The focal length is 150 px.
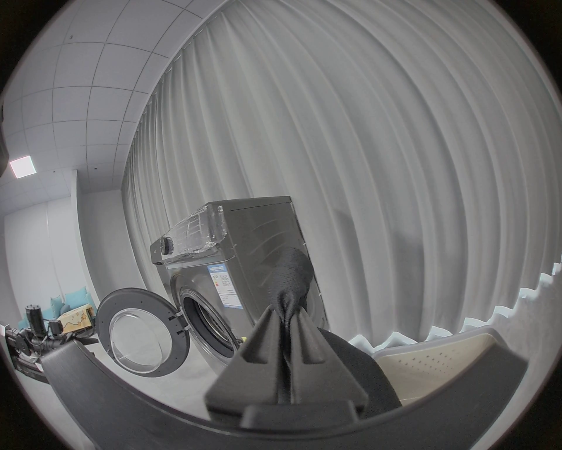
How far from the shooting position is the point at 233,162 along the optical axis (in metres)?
0.850

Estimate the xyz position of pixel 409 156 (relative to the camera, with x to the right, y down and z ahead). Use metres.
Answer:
(0.421, -0.223, 0.382)

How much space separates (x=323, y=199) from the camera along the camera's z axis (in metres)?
0.625

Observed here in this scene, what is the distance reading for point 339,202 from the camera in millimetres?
563

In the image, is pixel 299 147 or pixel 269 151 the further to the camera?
pixel 269 151

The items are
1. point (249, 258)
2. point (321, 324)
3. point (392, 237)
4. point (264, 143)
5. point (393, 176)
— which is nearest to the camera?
point (249, 258)

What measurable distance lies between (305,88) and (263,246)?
2.099ft

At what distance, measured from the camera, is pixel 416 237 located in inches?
16.70

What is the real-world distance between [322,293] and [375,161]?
591 mm

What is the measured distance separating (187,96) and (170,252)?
4.218 ft

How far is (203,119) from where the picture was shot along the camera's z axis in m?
0.848

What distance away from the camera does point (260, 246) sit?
39.2 centimetres

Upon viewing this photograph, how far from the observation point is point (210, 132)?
0.820 m

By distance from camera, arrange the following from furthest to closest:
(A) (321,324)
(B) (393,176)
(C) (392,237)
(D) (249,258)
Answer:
(A) (321,324) → (C) (392,237) → (B) (393,176) → (D) (249,258)

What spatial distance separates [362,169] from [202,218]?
0.554 m

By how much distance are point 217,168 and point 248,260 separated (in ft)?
2.352

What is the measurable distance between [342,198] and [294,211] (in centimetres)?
19.6

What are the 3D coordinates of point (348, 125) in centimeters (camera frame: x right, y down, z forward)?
(26.1, -38.5, 49.9)

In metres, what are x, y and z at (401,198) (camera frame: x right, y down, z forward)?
(0.419, -0.090, 0.441)

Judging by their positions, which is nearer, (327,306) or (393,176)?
(393,176)

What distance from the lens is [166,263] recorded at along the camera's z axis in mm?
470

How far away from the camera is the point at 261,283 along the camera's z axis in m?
0.354

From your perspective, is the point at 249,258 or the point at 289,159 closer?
the point at 249,258
